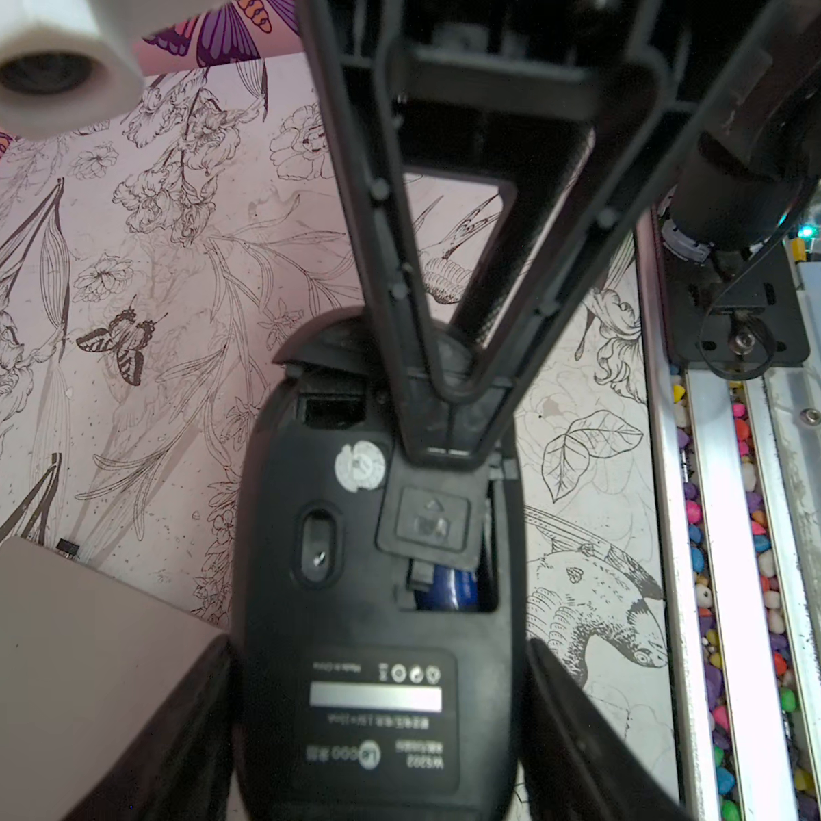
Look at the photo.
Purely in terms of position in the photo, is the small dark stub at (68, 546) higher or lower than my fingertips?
The small dark stub at (68, 546) is higher in the photo.
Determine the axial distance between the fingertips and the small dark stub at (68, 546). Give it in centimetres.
Around 18.4 centimetres forward.
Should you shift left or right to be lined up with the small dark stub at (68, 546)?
left
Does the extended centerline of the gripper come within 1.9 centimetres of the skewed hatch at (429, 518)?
no
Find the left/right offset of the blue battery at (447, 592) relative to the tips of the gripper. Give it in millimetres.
Close to 12 millimetres to the right.
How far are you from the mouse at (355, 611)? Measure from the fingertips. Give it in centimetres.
It's 2.2 centimetres.
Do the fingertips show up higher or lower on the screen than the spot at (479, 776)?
The fingertips are higher in the image.
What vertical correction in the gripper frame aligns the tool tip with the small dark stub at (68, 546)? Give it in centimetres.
It's 14.2 centimetres down in the gripper's frame.
